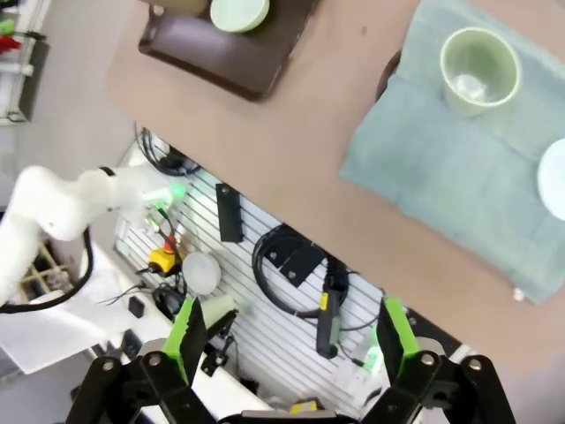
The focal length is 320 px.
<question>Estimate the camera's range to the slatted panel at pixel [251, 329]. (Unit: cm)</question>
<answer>About 82.9 cm from the camera.</answer>
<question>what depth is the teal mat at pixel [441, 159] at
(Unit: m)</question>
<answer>That's 0.428 m.</answer>
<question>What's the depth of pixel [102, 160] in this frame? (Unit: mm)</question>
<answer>Depth: 2087 mm.</answer>
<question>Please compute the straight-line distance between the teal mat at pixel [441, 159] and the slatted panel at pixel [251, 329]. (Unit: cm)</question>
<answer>64.2 cm</answer>
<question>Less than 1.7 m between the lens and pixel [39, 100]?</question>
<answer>No.</answer>
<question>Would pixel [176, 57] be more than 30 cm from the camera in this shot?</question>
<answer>Yes.</answer>
